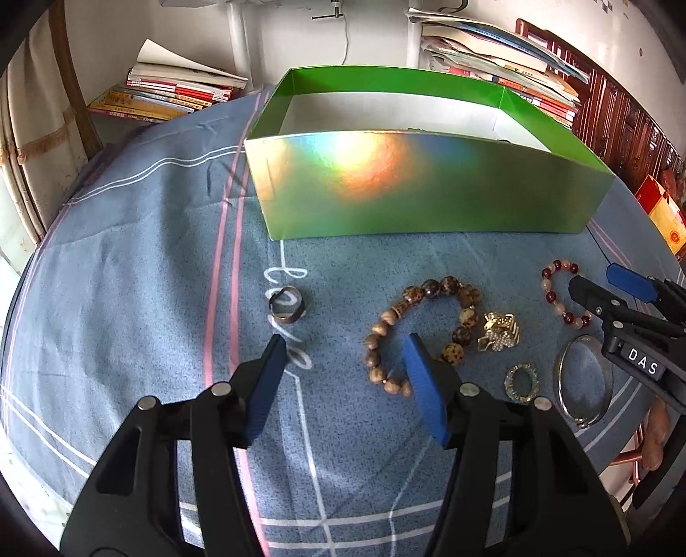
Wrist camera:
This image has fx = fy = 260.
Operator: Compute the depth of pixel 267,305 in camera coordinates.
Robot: 141 millimetres
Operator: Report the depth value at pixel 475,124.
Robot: 279 millimetres
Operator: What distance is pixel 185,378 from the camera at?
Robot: 113 millimetres
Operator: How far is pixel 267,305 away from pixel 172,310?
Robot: 63 millimetres
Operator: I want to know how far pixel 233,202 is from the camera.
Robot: 195 millimetres
